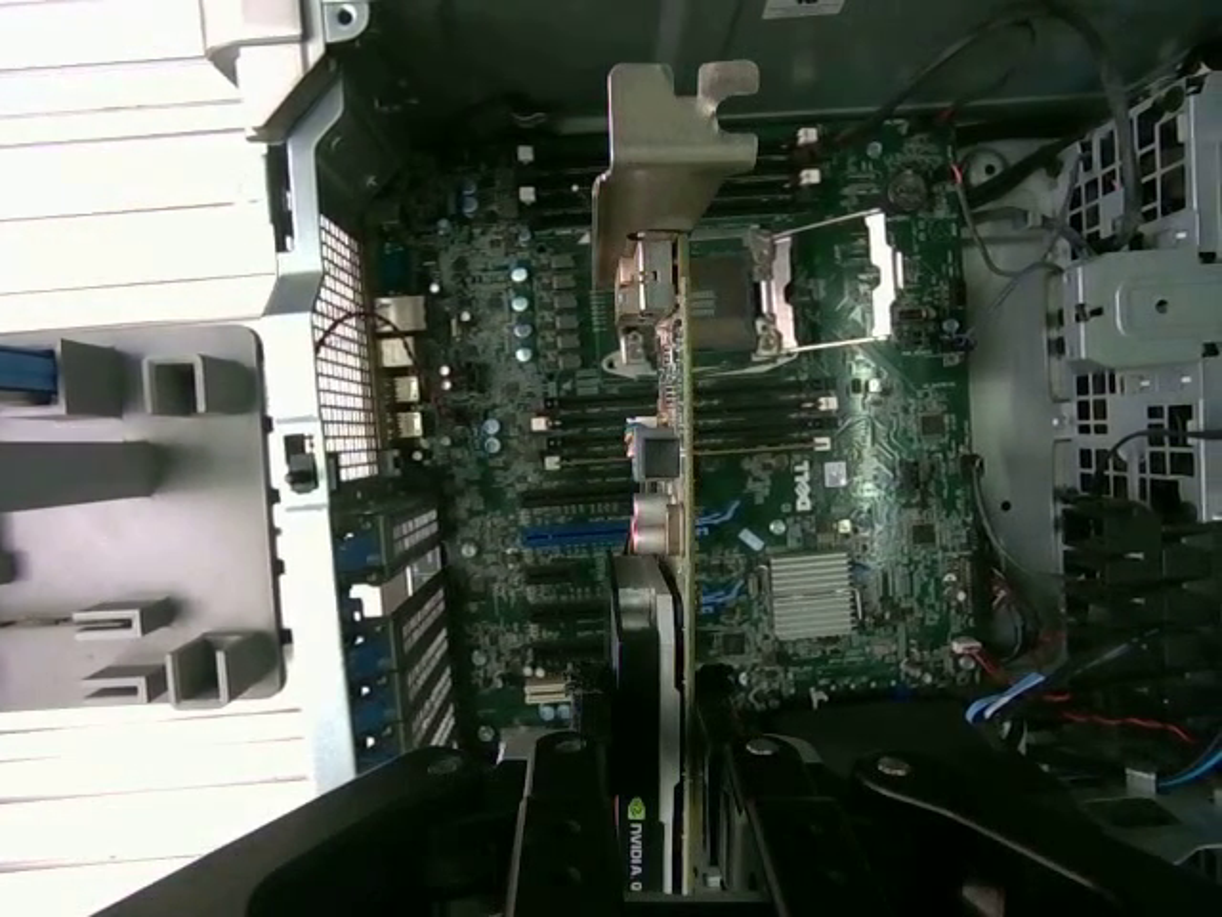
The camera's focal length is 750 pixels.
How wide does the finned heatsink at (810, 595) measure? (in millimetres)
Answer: about 44 mm
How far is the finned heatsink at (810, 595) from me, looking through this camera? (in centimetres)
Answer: about 40.0 cm
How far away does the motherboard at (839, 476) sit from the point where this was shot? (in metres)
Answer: about 0.400 m
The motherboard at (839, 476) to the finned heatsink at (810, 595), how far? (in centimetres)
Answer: about 6.5 cm
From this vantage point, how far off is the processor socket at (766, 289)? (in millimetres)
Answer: about 389 mm
